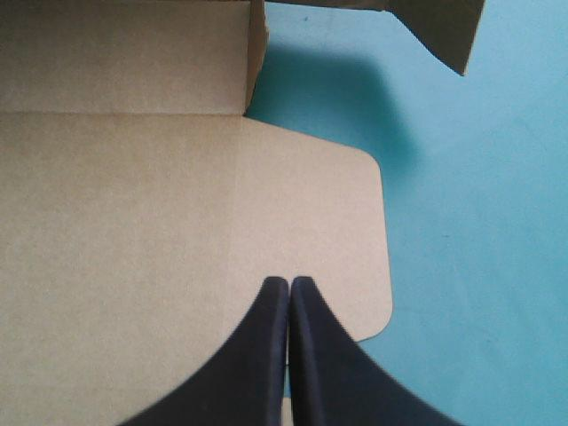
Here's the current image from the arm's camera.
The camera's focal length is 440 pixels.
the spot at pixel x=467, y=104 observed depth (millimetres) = 327
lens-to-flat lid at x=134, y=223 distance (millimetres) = 282
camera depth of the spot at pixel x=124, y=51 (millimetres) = 342
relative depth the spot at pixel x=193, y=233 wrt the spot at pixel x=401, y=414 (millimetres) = 217
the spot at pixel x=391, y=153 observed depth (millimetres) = 308
